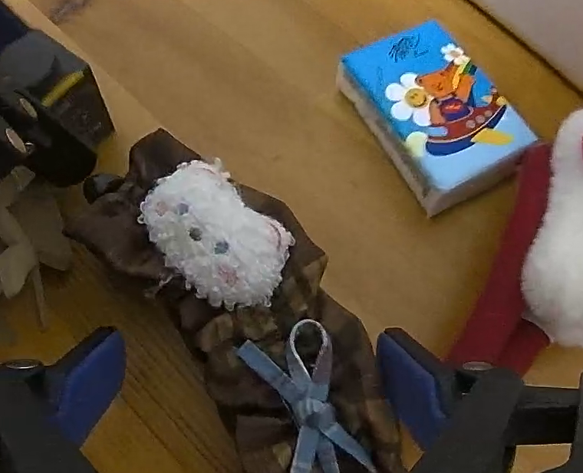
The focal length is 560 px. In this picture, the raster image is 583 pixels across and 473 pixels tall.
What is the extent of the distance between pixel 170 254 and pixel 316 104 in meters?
0.10

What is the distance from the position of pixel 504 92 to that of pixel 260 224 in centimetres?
13.3

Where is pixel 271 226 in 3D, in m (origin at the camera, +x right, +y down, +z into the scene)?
(-0.005, -0.003, 0.147)

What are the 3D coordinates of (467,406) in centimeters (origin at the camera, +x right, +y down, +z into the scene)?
(2.8, 2.7, 8.5)

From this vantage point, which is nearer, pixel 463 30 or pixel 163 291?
pixel 163 291

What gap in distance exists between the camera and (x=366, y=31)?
0.749 feet

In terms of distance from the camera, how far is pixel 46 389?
0.09 meters

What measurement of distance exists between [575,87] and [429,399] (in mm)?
181

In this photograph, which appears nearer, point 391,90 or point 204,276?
point 204,276

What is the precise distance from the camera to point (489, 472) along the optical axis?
0.07 meters

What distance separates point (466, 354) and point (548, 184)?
0.06 meters

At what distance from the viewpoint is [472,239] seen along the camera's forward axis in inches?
7.64

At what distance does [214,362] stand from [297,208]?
7.2cm

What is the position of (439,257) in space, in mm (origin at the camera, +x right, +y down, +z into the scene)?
(50, 7, 191)

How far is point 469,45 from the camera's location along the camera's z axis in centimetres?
22.8

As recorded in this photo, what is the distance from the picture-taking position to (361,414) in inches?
5.20

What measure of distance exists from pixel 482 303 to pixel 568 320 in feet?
0.09

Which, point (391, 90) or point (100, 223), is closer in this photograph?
point (100, 223)

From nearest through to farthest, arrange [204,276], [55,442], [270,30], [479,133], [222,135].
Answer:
[55,442]
[204,276]
[479,133]
[222,135]
[270,30]

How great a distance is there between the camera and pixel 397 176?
20.2 centimetres

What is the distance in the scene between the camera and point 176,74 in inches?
8.49

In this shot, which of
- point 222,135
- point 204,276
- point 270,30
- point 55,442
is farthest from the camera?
point 270,30

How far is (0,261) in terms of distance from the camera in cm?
14.5
